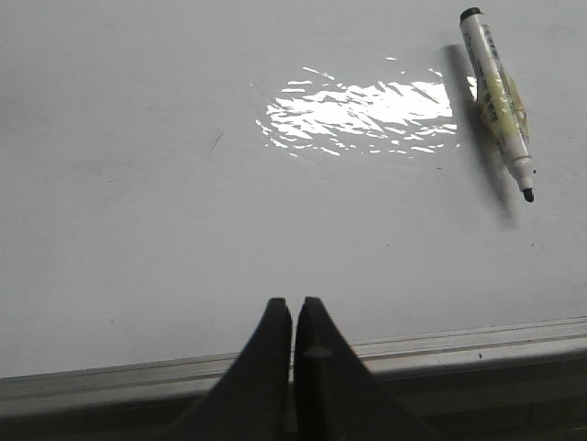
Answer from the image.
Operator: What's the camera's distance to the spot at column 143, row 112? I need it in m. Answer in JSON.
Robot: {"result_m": 0.289}
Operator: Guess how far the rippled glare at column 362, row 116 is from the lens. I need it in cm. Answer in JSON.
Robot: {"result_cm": 30.6}
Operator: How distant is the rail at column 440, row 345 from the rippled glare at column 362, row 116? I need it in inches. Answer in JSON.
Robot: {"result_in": 6.0}
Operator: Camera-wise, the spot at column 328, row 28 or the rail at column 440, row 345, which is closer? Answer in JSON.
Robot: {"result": "rail at column 440, row 345"}
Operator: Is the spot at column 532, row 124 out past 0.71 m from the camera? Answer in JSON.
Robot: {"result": false}
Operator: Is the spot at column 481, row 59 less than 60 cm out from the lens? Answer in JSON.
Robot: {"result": true}
